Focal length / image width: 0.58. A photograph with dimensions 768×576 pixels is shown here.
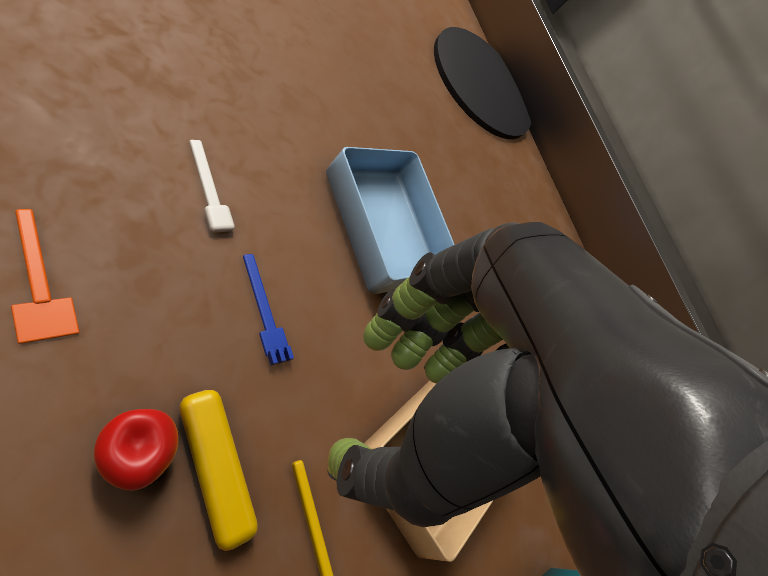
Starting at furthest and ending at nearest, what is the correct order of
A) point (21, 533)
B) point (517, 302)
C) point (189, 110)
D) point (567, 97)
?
point (567, 97) > point (189, 110) > point (21, 533) > point (517, 302)

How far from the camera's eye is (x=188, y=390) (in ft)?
1.33

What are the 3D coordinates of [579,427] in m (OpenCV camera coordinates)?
(0.033, 0.023, 0.077)

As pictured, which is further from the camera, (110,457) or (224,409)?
(224,409)

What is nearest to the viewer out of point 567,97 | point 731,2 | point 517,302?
point 517,302

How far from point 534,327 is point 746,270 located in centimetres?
430.2

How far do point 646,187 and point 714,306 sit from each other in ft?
3.63

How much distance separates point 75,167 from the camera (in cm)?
42.0

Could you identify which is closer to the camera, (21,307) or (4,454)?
(4,454)

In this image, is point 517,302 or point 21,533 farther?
point 21,533

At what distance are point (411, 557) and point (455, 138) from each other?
63.9 centimetres

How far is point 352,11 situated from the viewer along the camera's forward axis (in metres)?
0.76

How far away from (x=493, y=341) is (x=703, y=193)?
4251 millimetres

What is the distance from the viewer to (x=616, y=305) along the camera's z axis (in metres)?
0.09

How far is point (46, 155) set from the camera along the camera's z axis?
41.0cm

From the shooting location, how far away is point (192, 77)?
531 millimetres

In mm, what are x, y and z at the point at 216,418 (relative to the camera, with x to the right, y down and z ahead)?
(-143, 111, 388)

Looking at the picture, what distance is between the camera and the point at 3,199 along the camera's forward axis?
379 millimetres

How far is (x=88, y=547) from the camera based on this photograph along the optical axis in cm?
32.9

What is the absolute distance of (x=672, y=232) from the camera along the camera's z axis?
12.406ft

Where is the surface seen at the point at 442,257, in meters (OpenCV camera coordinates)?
(0.021, -0.011, 0.167)

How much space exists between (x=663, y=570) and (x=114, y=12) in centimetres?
65.3

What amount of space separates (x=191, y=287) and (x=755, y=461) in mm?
447
